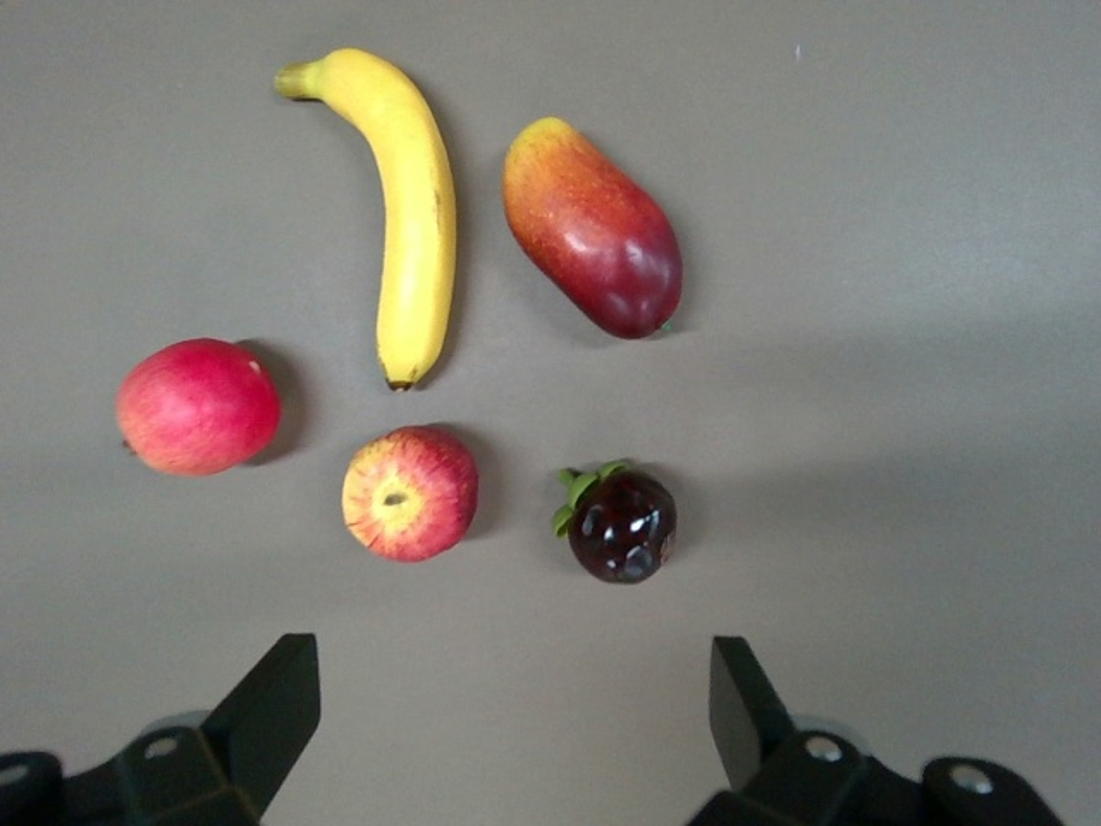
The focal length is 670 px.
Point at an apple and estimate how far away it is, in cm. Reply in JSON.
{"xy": [410, 480], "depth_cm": 33.8}
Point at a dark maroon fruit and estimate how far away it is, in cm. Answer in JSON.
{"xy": [616, 520], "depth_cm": 33.7}
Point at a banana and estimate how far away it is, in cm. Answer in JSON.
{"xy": [353, 81], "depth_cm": 34.9}
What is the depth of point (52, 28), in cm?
39.2
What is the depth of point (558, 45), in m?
0.364
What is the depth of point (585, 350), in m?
0.382
